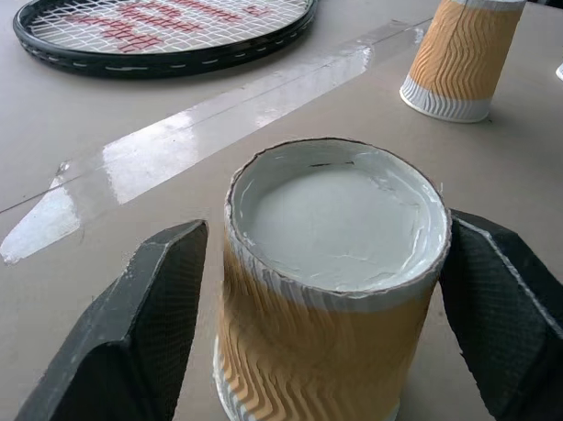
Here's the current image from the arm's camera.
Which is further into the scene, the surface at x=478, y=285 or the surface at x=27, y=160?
The surface at x=27, y=160 is farther.
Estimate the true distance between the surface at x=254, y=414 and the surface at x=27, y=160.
Straight line: 7.5 inches.
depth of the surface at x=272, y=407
Its depth is about 3.5 inches.
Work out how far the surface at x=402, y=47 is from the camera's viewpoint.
Close to 14.9 inches.
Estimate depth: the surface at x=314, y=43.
The depth is 14.8 inches.
